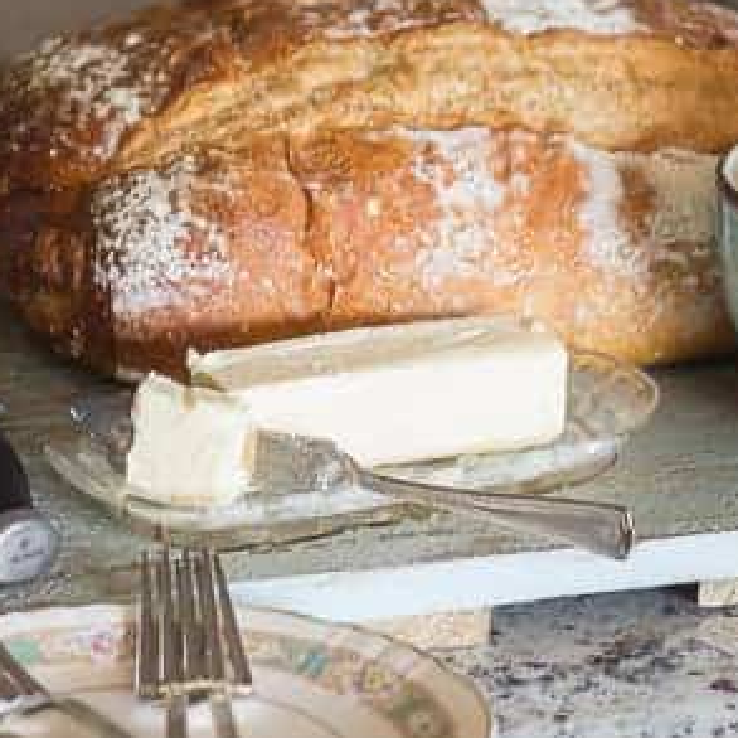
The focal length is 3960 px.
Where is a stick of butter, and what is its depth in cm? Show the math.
Position in the image: (401, 389)
Edges: (190, 374), (562, 389)
Size in the image = √((562 − 190)² + (389 − 374)²) = 372 px
Actual size ≈ 10.9 cm
Depth = focal length × actual size ÷ size in the image = 3960 × 10.9 ÷ 372 = 116.0 cm
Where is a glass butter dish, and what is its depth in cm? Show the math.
Position in the image: (358, 507)
Edges: (81, 492), (646, 421)
Size in the image = √((646 − 81)² + (492 − 421)²) = 569 px
Actual size ≈ 16.5 cm
Depth = focal length × actual size ÷ size in the image = 3960 × 16.5 ÷ 569 = 114.8 cm
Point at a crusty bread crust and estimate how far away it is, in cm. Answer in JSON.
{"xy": [366, 164], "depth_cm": 123.2}
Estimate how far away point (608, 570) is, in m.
1.122
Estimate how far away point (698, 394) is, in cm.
123.7
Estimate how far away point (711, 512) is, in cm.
114.8
